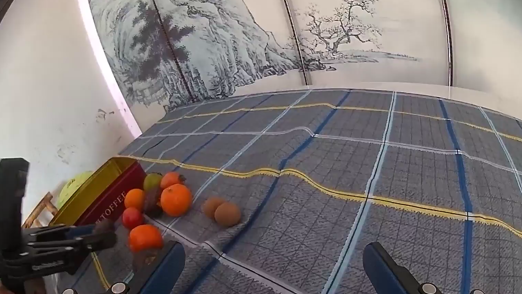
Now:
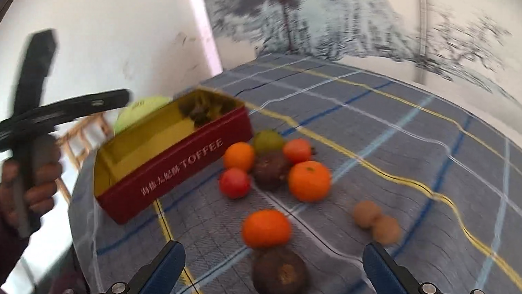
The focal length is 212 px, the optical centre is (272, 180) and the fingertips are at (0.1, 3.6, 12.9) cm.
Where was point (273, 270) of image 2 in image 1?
[143, 260]
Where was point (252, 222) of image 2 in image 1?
[131, 236]
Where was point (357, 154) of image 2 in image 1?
[220, 168]
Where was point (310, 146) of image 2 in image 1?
[179, 175]
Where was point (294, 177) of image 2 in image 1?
[162, 199]
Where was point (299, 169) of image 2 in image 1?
[164, 192]
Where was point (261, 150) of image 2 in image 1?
[147, 189]
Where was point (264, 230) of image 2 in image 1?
[139, 239]
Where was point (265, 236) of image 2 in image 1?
[140, 242]
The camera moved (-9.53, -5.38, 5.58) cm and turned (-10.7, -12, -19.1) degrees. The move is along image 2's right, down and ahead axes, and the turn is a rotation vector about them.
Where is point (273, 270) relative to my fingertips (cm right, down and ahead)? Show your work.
Same point in image 1: (143, 260)
Lens distortion: significant, but it mostly cancels in the depth
With the camera's turn undone = (143, 260) rotated by (10.7, 12, 19.1) degrees = (190, 179)
Parallax in y = 179 − 270 = -91 px
Pixels from centre = 179 − 180 = -1 px
Depth = (focal length × move down − pixels from centre × move ahead) / parallax = (212 × (-5.38) − (-1) × 5.58) / (-91) = (-1140.56 − (-5.58)) / (-91) = -1134.98 / (-91) = 12.5 cm
Right of the camera ≈ 0.0 cm
Down from the camera ≈ 5.6 cm
Offset = (right, down, depth) − fingertips = (0.0, 5.6, 12.5) − (0.1, 3.6, 12.9) = (-0.1, 2.0, -0.4) cm
Between the fingers? maybe
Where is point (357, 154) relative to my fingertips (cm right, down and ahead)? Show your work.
Same point in image 1: (220, 168)
Lens distortion: too large to triangulate
Depth by eye ≈ 23.9 cm
Right of the camera ≈ 10.2 cm
Down from the camera ≈ -3.1 cm
Offset = (right, down, depth) − fingertips = (10.2, -3.1, 23.9) − (0.1, 3.6, 12.9) = (10.1, -6.7, 11.0) cm
Between the fingers? no
